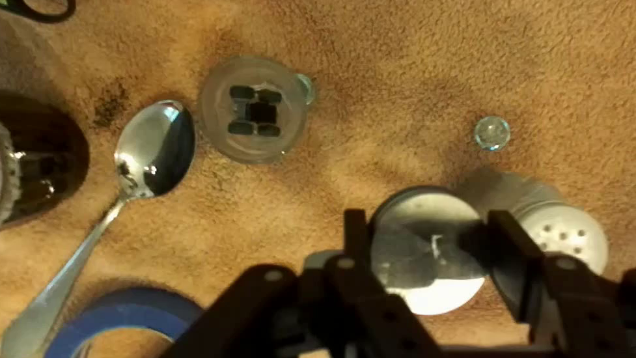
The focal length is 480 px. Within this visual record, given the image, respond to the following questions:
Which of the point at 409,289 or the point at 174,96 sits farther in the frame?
the point at 174,96

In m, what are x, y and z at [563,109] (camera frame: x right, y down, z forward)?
(0.146, -0.042, 0.280)

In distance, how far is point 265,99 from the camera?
10.54 inches

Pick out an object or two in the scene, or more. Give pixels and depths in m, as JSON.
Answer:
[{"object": "tan terry towel", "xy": [569, 38], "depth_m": 0.272}]

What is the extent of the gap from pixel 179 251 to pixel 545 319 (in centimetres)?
23.3

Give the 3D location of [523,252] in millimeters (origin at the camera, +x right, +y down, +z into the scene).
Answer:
(58, 21, 132)

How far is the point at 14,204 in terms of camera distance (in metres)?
0.221

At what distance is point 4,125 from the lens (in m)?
0.215

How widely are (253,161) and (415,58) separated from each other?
119 millimetres

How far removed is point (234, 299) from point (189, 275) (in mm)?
198

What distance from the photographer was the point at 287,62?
279 mm

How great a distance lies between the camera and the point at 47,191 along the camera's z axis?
24.7cm

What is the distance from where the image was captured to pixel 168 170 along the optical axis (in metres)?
0.275

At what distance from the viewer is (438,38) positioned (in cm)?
27.7

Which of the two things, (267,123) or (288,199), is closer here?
(267,123)

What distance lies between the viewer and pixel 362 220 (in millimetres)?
152

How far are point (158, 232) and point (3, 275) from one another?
0.331 ft
